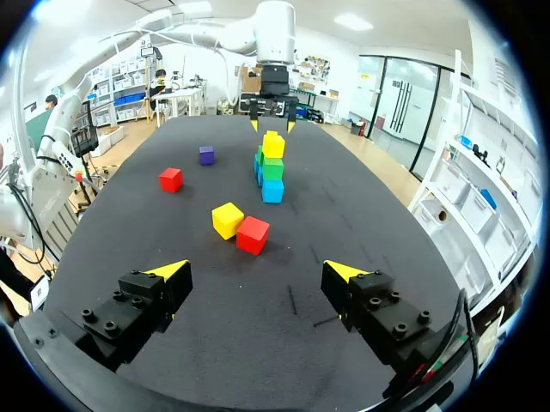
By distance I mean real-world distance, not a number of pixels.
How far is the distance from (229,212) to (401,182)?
116.25 inches

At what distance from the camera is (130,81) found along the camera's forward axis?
2726 millimetres

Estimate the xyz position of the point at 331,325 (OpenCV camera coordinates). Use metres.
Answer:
(0.071, 0.132, 0.146)

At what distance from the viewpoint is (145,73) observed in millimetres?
2698

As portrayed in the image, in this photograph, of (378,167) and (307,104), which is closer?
(378,167)

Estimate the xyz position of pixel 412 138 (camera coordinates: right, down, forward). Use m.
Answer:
(3.067, -1.267, 2.651)

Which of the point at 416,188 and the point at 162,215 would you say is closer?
the point at 162,215

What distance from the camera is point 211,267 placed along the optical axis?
0.192 metres

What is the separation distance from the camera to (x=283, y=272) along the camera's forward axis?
198 mm

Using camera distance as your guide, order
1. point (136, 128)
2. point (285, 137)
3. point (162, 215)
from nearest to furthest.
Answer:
point (162, 215) < point (285, 137) < point (136, 128)

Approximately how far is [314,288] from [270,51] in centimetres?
47.4

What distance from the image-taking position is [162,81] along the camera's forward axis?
1775 mm

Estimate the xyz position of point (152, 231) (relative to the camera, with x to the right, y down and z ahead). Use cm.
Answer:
(-15.4, 4.4, 21.7)

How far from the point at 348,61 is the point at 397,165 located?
3116 millimetres

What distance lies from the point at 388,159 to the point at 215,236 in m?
3.757

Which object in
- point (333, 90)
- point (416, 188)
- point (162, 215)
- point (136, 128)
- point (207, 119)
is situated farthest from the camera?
point (333, 90)

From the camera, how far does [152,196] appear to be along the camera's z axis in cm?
27.2

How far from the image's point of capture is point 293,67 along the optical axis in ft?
11.655

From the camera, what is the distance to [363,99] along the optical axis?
380.7cm

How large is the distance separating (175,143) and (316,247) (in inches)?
17.64

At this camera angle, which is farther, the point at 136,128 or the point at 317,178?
the point at 136,128

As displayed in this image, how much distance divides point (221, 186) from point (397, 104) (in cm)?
448.1

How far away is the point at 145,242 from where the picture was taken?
200mm
